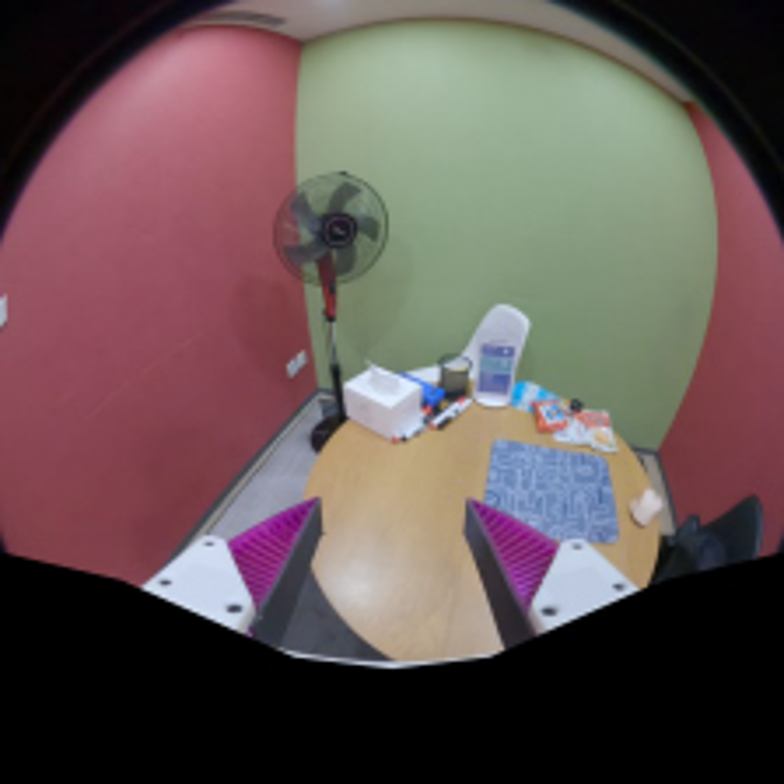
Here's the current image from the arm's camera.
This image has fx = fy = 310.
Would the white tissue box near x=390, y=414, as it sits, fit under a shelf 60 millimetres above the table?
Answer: No
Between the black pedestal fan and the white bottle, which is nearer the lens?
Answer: white bottle
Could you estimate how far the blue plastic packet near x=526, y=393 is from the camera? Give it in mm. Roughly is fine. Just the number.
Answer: 838
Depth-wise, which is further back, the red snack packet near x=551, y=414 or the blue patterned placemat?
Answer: red snack packet
